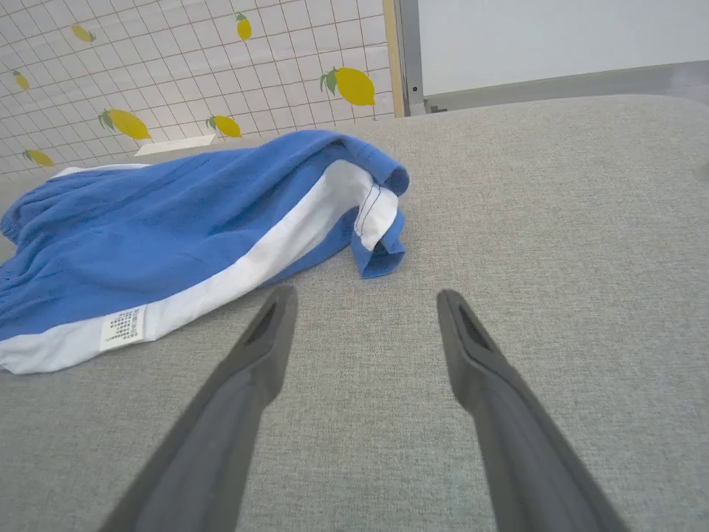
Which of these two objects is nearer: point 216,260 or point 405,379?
point 405,379

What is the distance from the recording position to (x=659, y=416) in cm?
15.1

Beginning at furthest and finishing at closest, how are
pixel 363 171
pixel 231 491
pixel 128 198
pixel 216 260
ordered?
pixel 128 198
pixel 216 260
pixel 363 171
pixel 231 491

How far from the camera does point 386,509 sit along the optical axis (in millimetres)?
147

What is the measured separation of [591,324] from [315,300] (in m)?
0.15

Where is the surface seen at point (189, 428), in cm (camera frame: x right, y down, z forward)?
(-2.9, 2.8, 6.3)

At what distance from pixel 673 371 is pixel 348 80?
78.8cm

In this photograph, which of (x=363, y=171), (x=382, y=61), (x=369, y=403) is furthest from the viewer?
(x=382, y=61)

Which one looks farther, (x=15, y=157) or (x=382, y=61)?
(x=15, y=157)

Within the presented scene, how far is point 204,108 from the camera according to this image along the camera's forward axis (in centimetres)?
86.1

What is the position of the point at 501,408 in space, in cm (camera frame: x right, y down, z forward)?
(2.9, 2.8, 7.1)

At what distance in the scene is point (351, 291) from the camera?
21.7 centimetres

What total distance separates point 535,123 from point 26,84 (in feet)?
3.66

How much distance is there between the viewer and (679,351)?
0.17 m

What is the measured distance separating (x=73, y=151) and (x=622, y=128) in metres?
1.21

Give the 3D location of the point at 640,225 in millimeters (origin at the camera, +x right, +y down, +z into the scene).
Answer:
(173, -24, 217)

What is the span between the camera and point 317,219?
0.707ft

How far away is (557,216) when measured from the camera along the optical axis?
23.1 cm

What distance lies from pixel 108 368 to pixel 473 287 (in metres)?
0.22

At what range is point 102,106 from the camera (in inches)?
34.23

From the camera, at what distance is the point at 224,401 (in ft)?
0.23

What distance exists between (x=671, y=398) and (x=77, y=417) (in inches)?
11.54

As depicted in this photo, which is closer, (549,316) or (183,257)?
(549,316)
